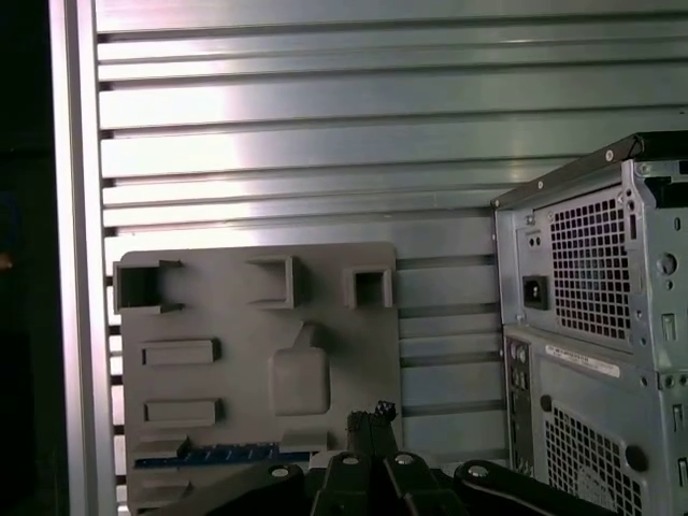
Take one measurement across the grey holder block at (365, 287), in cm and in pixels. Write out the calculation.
Physical span ≈ 3.3 cm
Endpoints: (344, 287), (391, 287)
Apparent span = 391 - 344 = 47 px
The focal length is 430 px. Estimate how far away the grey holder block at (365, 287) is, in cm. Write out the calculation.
Distance = focal length × physical span / apparent span = 430 × 3.3 / 47 = 30.2 cm
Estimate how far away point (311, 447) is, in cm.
31.1
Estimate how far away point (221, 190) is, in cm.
34.4
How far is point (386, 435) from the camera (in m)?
0.145
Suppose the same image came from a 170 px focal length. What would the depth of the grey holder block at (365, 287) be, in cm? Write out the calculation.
Distance = focal length × physical span / apparent span = 170 × 3.3 / 47 = 11.9 cm
